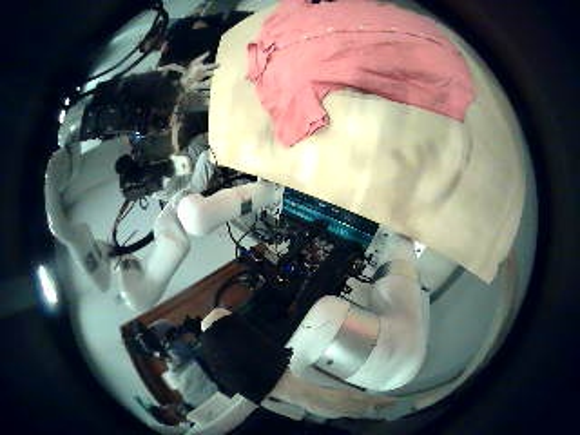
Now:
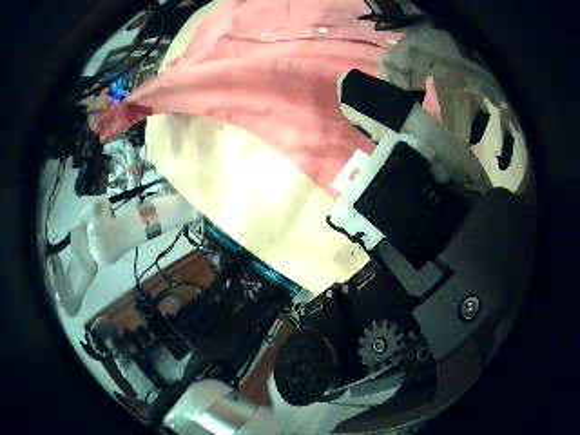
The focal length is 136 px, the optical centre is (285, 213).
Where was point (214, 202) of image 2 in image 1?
[306, 173]
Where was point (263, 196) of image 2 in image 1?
[349, 158]
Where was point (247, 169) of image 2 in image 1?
[336, 144]
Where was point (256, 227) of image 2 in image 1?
[344, 182]
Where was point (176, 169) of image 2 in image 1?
[261, 159]
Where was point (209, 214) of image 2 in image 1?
[299, 185]
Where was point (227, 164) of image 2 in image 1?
[319, 143]
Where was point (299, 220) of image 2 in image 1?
[374, 168]
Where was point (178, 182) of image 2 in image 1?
[263, 169]
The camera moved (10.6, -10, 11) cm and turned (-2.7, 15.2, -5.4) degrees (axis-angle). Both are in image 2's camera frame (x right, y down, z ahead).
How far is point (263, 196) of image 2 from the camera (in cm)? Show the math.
Same point in image 1: (349, 158)
Lens distortion: too large to triangulate
Estimated depth ~ 18.3 cm
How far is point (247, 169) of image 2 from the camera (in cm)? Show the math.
Same point in image 1: (336, 144)
Lens distortion: too large to triangulate
Estimated depth ~ 18.1 cm
